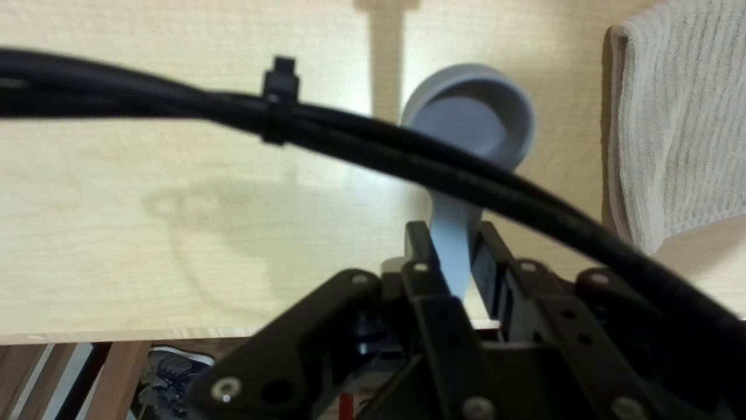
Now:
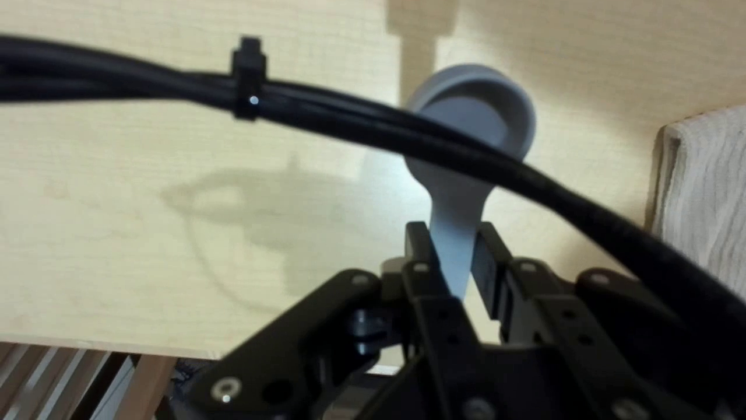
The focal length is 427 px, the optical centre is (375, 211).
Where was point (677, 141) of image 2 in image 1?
[624, 39]
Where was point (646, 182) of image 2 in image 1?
[598, 92]
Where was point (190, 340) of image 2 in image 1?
[152, 319]
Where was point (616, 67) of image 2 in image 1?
out of view
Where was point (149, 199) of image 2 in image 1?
[82, 162]
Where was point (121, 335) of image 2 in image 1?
[76, 322]
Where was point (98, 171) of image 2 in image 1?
[18, 135]
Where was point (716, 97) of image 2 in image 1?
out of view
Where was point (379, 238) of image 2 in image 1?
[336, 181]
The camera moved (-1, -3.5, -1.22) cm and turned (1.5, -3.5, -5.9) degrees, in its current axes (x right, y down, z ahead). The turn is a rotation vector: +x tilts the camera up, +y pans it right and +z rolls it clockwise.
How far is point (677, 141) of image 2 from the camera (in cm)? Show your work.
Same point in image 1: (624, 39)
Lens distortion: small
Without the rotation = (624, 39) rotated by (-1.5, 3.5, 5.9) degrees = (674, 74)
Parallax in y = 74 - 141 = -67 px
Pixels from centre = 74 - 211 = -137 px
Depth = (focal length · move down - pixels from centre · move ahead) / parallax = (427 · (-3.5) - (-137) · (-1.22)) / (-67) = (-1494.5 - 167.14) / (-67) = -1661.64 / (-67) = 24.8 cm
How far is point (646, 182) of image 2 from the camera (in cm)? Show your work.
Same point in image 1: (598, 92)
Lens distortion: small
Without the rotation = (598, 92) rotated by (-1.5, 3.5, 5.9) degrees = (642, 125)
Parallax in y = 125 - 182 = -57 px
Pixels from centre = 125 - 211 = -86 px
Depth = (focal length · move down - pixels from centre · move ahead) / parallax = (427 · (-3.5) - (-86) · (-1.22)) / (-57) = (-1494.5 - 104.92) / (-57) = -1599.42 / (-57) = 28.1 cm
